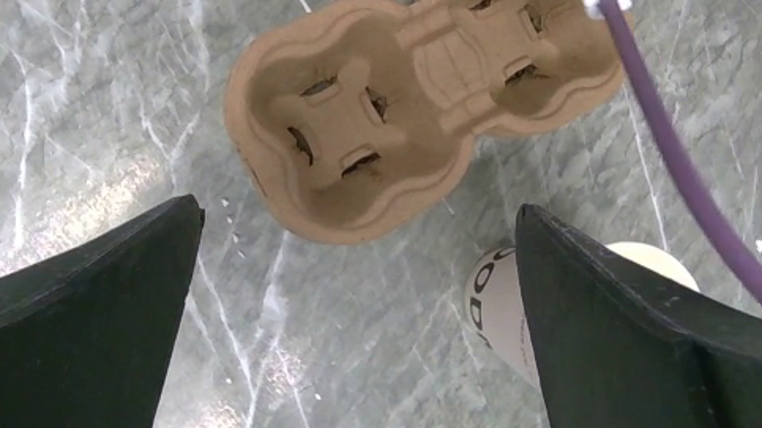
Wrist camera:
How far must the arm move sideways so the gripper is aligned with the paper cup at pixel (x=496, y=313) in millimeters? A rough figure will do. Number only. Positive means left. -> -65
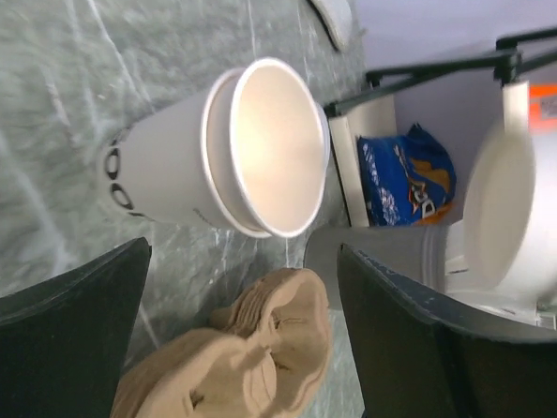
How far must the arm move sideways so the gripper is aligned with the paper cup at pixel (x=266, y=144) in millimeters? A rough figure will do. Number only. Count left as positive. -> -11
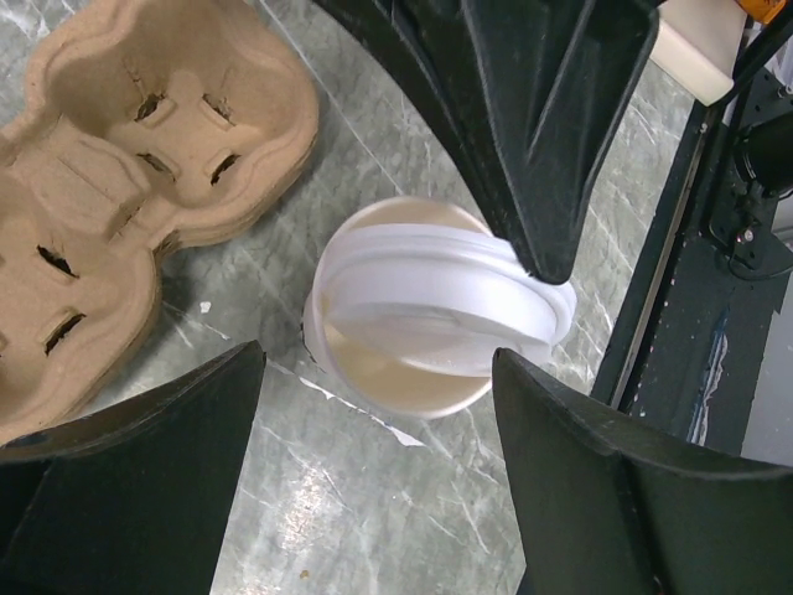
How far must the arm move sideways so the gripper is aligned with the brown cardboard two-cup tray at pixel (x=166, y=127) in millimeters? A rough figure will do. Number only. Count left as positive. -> 112
